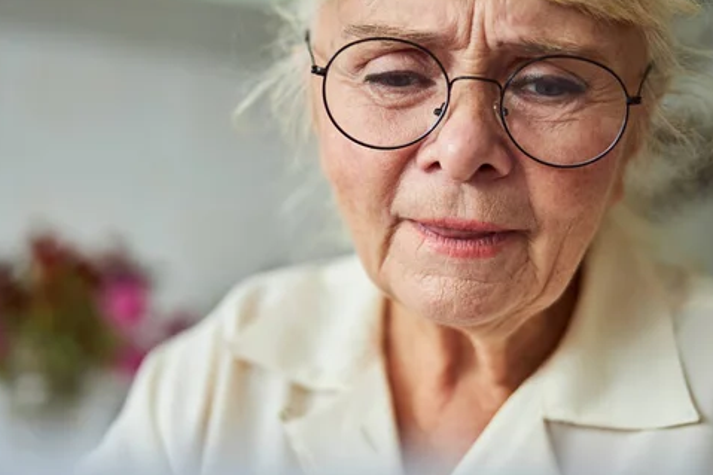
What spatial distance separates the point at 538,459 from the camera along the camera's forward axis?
620 mm

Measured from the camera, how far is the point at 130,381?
40.0 inches

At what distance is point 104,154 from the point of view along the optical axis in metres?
1.25

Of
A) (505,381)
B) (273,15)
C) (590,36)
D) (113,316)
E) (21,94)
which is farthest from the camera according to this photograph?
(21,94)

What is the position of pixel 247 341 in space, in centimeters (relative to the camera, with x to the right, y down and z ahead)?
(-8, 8, 74)

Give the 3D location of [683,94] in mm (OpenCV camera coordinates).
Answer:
(226, -99, 672)

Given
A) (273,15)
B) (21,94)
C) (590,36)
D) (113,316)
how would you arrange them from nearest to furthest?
(590,36)
(273,15)
(113,316)
(21,94)

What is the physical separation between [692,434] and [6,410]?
652 millimetres

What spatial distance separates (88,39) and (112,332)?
38 cm

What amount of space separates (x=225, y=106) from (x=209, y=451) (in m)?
0.54

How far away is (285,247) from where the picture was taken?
3.63ft

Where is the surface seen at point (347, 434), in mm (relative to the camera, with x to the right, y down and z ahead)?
(-6, 135, 663)

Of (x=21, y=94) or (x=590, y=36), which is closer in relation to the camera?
(x=590, y=36)

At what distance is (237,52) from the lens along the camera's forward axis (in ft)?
2.91

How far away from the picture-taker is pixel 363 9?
58cm

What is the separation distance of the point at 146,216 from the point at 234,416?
1.90 ft

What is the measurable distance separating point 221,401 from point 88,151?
628 millimetres

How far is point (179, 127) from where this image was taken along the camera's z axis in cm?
119

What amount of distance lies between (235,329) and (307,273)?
0.27 feet

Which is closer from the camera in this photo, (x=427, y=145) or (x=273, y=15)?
(x=427, y=145)

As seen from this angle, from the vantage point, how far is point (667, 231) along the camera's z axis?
816mm

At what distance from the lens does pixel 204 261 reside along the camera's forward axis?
1.24 meters

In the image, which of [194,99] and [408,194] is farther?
[194,99]
